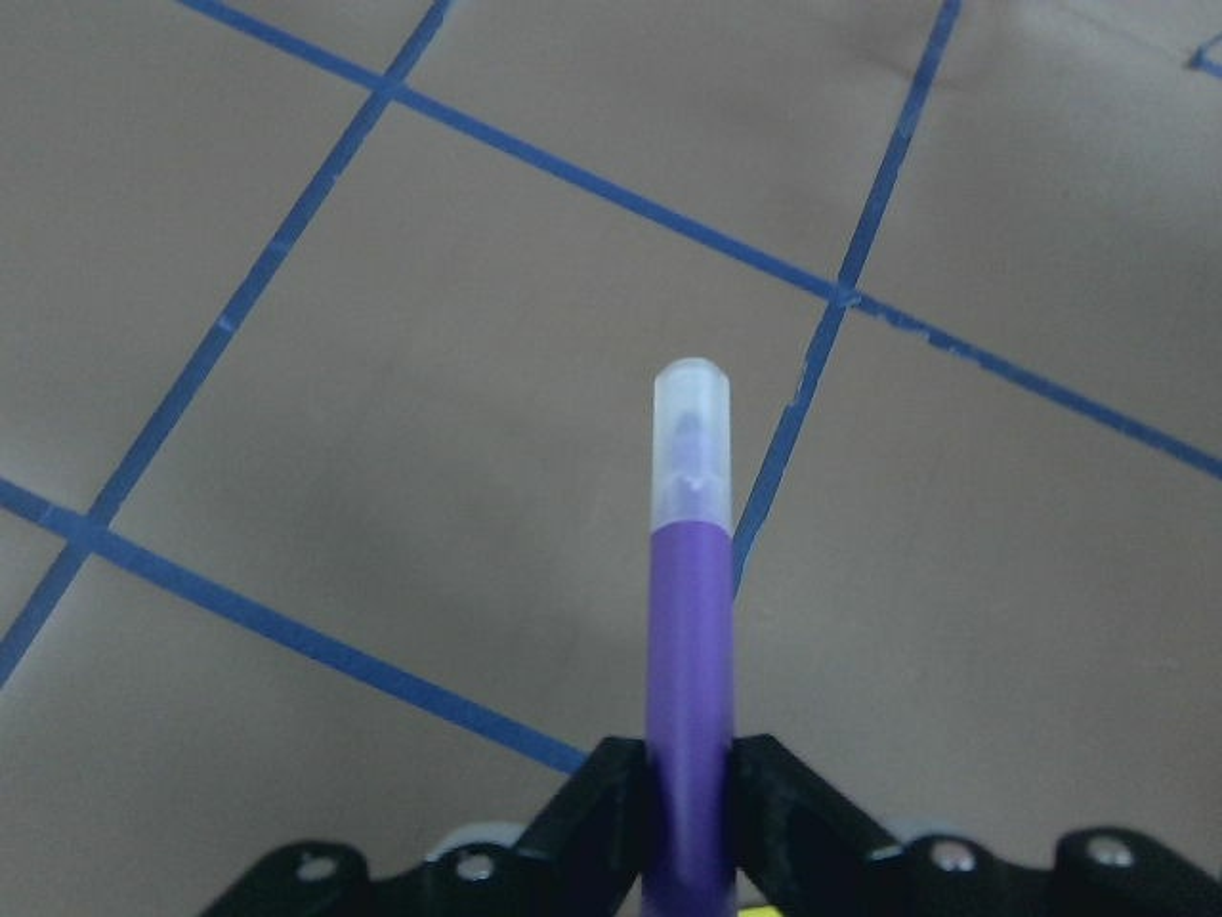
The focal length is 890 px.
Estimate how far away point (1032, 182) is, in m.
0.460
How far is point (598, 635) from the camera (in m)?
0.359
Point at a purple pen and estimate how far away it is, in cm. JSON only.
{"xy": [690, 717], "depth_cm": 15.7}
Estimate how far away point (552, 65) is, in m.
0.442
